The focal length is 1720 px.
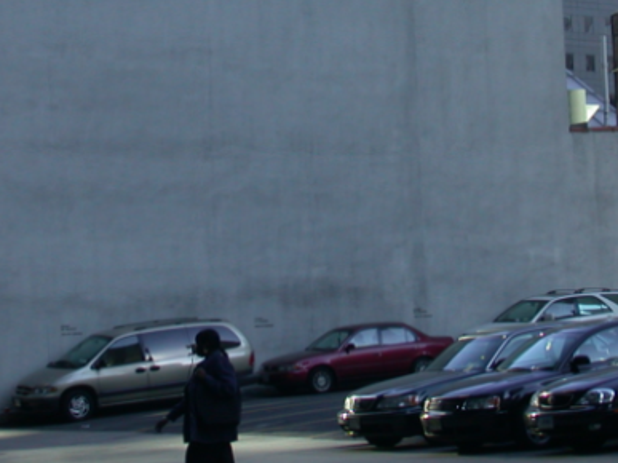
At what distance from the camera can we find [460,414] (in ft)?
70.1

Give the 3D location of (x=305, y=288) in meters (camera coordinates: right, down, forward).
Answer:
(-0.07, 1.23, 37.78)

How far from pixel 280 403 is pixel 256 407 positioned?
78 cm

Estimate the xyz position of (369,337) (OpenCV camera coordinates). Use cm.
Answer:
(122, 212, 3476)

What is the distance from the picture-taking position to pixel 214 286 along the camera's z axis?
36.8 m

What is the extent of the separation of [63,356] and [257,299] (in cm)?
480

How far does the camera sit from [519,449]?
21.9m

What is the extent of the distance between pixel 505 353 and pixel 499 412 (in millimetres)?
2592

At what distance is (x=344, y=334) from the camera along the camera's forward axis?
34733mm

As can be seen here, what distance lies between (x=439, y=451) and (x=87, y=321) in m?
14.1

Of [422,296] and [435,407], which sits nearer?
[435,407]

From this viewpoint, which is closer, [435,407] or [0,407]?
[435,407]

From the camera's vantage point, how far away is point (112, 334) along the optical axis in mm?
33305

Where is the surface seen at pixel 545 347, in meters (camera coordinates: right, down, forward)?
(3.13, 1.53, 22.92)

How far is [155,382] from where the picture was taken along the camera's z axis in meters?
33.0

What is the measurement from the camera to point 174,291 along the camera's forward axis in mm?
36309

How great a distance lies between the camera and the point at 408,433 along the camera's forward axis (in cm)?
2272

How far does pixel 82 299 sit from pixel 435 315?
842 cm

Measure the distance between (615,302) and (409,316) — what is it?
231 inches

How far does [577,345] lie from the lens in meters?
22.6
